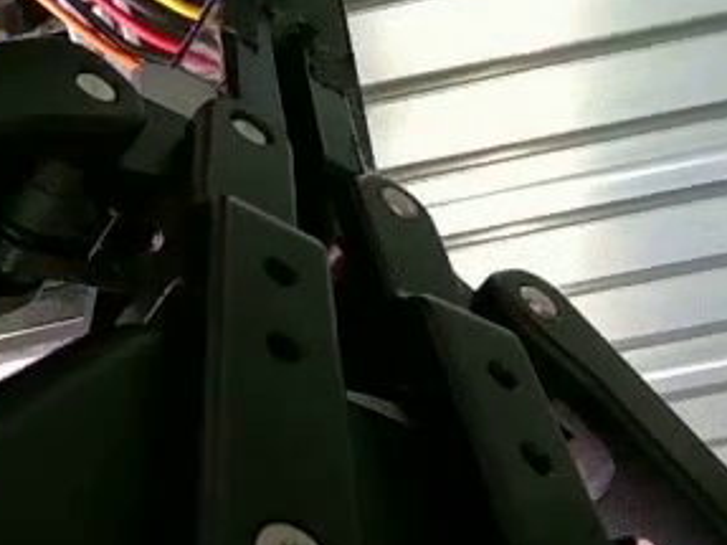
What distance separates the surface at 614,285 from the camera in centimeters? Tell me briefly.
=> That's 47.1 cm.
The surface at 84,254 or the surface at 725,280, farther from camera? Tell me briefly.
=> the surface at 725,280
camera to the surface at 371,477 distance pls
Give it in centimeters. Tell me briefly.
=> The camera is 8.9 cm from the surface at 371,477.
